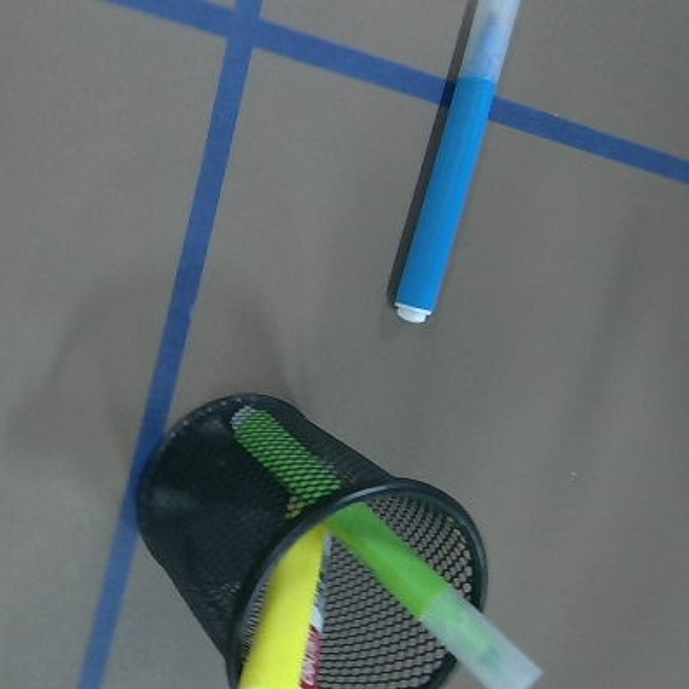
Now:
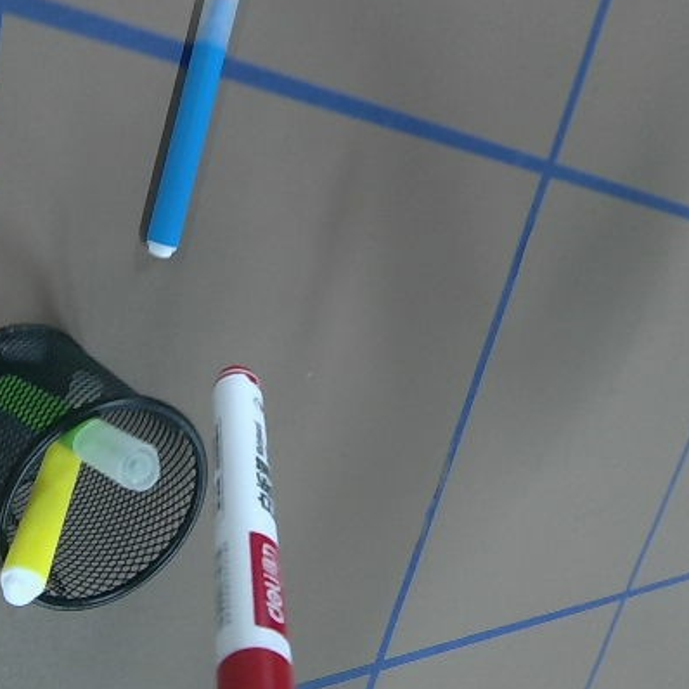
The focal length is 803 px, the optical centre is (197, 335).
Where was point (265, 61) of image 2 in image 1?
[536, 102]
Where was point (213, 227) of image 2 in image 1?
[468, 292]
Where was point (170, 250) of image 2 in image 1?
[423, 314]
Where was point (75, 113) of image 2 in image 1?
[322, 157]
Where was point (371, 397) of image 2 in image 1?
[646, 508]
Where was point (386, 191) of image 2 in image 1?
[672, 257]
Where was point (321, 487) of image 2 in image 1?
[581, 616]
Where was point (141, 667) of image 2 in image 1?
out of view
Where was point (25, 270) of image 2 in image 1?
[257, 333]
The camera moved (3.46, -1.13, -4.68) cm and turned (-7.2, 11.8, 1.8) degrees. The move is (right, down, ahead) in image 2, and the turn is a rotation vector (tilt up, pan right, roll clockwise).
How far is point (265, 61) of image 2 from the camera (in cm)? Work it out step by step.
Same point in image 1: (536, 102)
Lens distortion: small
Corrected for the turn = (536, 102) rotated by (7.2, -11.8, -1.8) degrees = (356, -2)
Disparity in x = 356 − 265 = 91 px
Pixels from centre = 356 − 197 = 159 px
Depth = (focal length × move right − pixels from centre × move ahead) ÷ disparity = (803 × 3.46 − 159 × (-4.68)) ÷ 91 = (2778.38 − (-744.12)) ÷ 91 = 3522.5 ÷ 91 = 38.7 cm
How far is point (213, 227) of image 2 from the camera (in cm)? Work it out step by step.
Same point in image 1: (468, 292)
Lens distortion: small
Corrected for the turn = (468, 292) rotated by (7.2, -11.8, -1.8) degrees = (293, 188)
Disparity in x = 293 − 213 = 80 px
Pixels from centre = 293 − 197 = 96 px
Depth = (focal length × move right − pixels from centre × move ahead) ÷ disparity = (803 × 3.46 − 96 × (-4.68)) ÷ 80 = (2778.38 − (-449.28)) ÷ 80 = 3227.66 ÷ 80 = 40.3 cm
